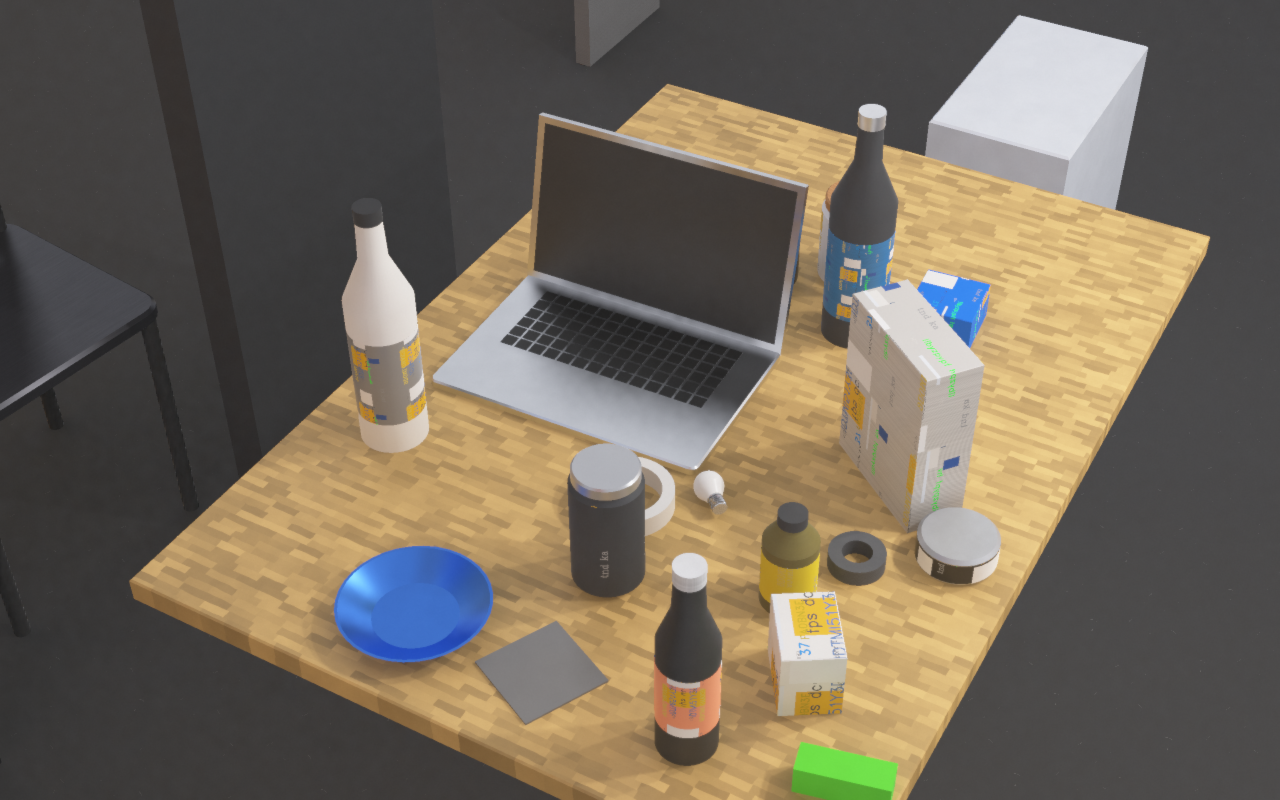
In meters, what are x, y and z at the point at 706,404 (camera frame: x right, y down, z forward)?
(0.075, 0.005, 1.982)

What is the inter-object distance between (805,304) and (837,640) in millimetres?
621

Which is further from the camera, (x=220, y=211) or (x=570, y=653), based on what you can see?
(x=220, y=211)

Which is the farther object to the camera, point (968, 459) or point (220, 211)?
point (220, 211)

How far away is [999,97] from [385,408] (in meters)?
1.545

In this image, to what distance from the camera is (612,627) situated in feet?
5.714

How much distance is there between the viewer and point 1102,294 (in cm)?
215.5

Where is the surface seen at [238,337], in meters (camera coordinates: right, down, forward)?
(-0.649, -0.101, 2.843)

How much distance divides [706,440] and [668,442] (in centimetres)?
4.2

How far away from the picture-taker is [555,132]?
2.072m

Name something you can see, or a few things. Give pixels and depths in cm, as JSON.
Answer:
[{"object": "bottle", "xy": [383, 341], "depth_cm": 184.0}, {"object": "bulb", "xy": [711, 490], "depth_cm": 185.4}]

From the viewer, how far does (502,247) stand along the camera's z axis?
7.341ft

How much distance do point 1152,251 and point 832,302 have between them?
464mm

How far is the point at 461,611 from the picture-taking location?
5.750 ft

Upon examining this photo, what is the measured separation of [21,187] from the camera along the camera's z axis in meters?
4.022

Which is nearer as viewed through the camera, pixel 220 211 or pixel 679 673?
pixel 679 673

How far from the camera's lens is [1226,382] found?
346.7cm

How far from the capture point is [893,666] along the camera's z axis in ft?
5.581
